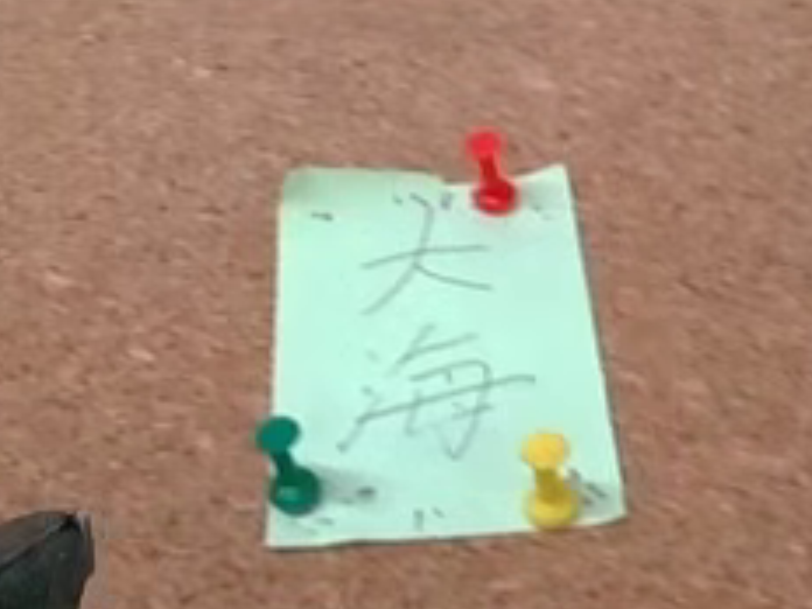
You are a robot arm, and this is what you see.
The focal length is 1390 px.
(1) Would moving the yellow pin @ (544, 481) left or right bring it to the horizontal centre of the image?
Solution: left
(2) To bring the red pin @ (491, 169) to the green pin @ (288, 467), should the robot move it toward the left or the right side of the image?
Solution: left
(3) Up or down: where is the green pin @ (288, 467) in the image relative to the red pin @ (491, 169)?
Solution: down
(4) For the green note, the stationary target, which direction must the green pin @ (288, 467) be moved horizontally in the image?
Solution: right
(5) Which way in the image, up or down, should the robot move the red pin @ (491, 169) to put it at the green note?
Solution: down
(6) Is the green note too wide to grasp if the fingers open to 12 cm? Reply YES or NO.
Solution: NO
(7) Is the yellow pin @ (544, 481) located up or down from the green note, as seen in the picture?
Solution: down
